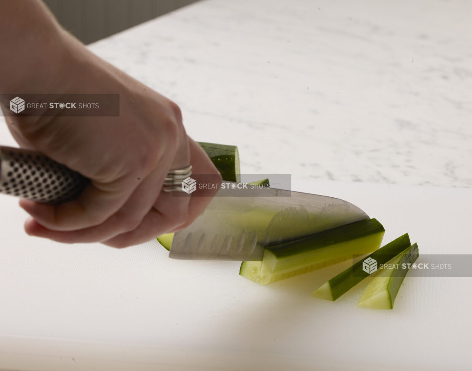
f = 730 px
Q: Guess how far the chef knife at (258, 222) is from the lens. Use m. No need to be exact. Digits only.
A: 0.51
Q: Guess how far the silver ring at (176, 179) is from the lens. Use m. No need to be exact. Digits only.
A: 0.41
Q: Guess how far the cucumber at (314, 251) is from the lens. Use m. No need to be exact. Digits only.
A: 0.52
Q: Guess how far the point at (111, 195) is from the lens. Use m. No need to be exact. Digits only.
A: 0.38
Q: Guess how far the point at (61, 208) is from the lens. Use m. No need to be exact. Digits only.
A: 0.38
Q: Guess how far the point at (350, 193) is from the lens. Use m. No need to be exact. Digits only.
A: 0.66
